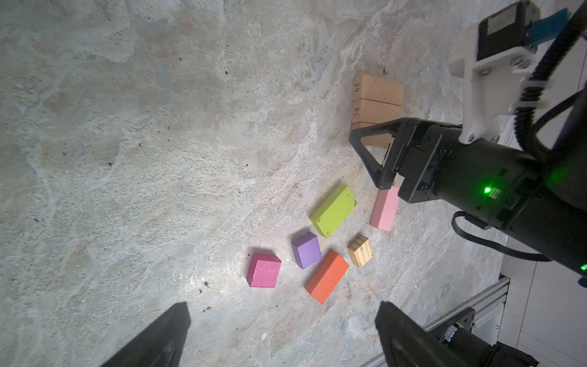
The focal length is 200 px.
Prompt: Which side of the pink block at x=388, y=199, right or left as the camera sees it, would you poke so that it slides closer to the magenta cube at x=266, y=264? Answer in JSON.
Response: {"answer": "right"}

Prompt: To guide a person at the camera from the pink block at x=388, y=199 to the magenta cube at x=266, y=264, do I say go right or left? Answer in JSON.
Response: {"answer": "left"}

